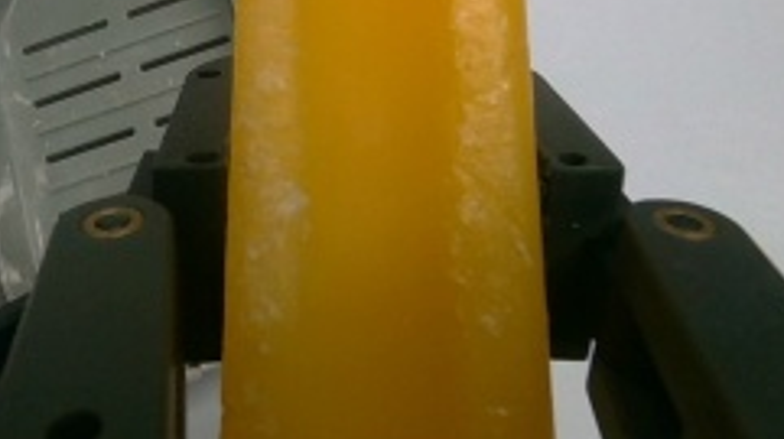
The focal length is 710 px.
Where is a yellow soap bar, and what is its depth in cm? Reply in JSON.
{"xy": [385, 398], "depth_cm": 6.8}
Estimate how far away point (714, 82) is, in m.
0.260
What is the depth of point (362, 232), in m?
0.071
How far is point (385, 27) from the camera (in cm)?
7.5
